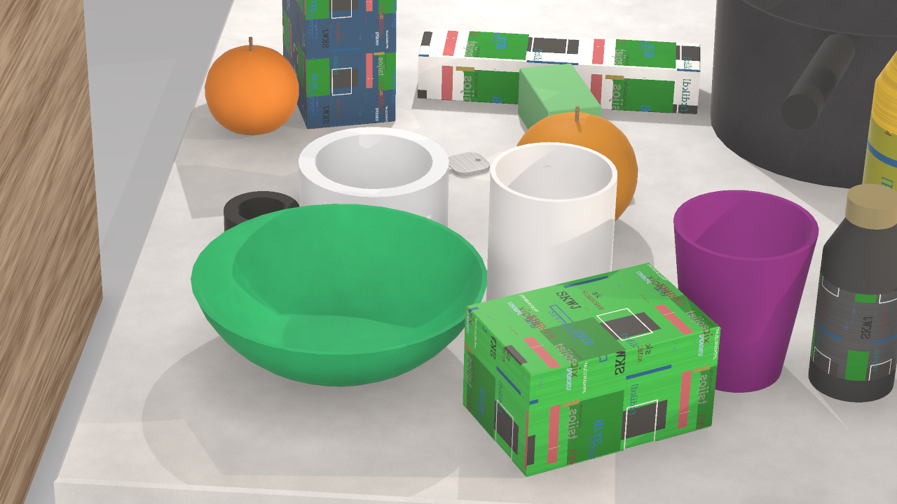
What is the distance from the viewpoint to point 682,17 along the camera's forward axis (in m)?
1.794

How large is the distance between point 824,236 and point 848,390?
7.71 inches

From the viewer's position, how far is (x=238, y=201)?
4.863 feet

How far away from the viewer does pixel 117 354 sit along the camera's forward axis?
1355mm

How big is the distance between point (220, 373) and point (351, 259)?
0.124 m

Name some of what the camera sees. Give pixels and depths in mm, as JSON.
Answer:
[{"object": "box", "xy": [593, 59], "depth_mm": 1640}, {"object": "bottle", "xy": [858, 301], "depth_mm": 1292}]

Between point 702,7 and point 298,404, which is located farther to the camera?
point 702,7

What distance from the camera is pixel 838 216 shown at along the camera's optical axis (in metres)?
1.519

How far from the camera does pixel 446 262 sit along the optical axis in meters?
1.387

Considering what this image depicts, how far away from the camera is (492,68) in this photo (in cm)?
164.3

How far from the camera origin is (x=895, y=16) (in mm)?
1686

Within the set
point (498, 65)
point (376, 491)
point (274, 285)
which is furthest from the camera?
point (498, 65)

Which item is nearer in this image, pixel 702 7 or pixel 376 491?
pixel 376 491

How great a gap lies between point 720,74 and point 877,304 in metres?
0.341

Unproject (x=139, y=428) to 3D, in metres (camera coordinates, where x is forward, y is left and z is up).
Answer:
(1.289, 0.174, -0.100)

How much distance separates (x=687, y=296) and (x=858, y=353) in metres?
0.103

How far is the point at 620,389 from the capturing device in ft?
4.118

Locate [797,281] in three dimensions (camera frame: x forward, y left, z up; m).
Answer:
(1.297, -0.198, -0.017)
